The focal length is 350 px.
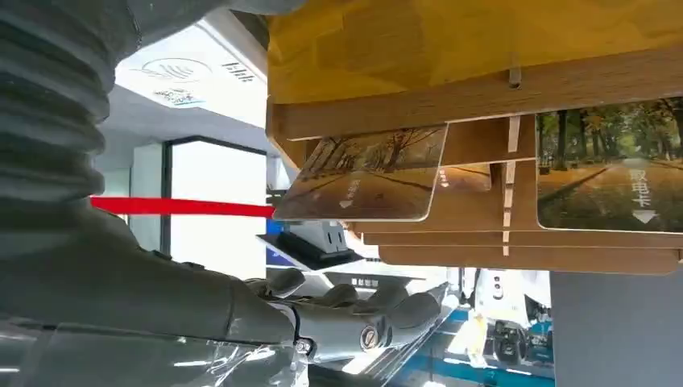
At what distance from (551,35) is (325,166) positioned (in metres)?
0.089

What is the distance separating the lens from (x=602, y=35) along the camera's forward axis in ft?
0.362

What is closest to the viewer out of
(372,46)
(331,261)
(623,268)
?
(372,46)

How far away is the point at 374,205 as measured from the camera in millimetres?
109

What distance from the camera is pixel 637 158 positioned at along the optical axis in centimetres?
10.7

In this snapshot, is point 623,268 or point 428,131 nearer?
point 428,131

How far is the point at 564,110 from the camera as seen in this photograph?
0.403ft

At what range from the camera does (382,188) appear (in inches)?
4.49

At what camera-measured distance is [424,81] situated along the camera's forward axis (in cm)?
13.5

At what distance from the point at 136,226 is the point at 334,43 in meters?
3.997

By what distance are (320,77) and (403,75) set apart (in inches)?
1.41

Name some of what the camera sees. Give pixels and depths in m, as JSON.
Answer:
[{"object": "card", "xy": [362, 175], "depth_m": 0.123}]

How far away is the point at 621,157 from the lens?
0.109 m

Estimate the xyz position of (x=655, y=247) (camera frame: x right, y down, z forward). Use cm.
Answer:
(17.7, 2.9, 19.5)

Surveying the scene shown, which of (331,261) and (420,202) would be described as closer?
(420,202)

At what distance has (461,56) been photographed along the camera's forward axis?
12.7 centimetres

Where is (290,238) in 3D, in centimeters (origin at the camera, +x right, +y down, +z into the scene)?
(-22.1, 18.1, 149.9)

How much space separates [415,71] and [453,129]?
3.5 centimetres
